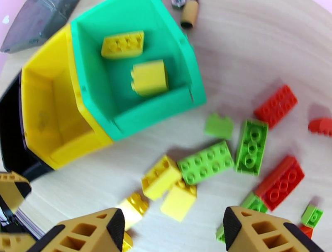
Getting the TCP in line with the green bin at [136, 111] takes 3.9 centimeters left and 1.6 centimeters up.
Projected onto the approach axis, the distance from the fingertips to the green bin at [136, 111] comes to 12.0 centimeters.
